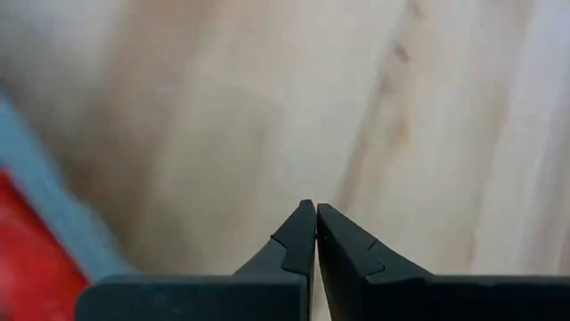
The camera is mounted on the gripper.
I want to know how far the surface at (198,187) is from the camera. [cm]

11.8

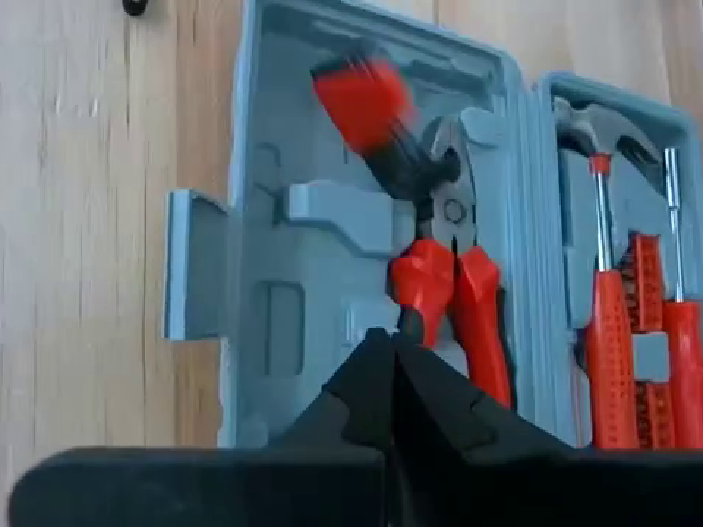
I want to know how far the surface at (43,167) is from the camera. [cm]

14.5

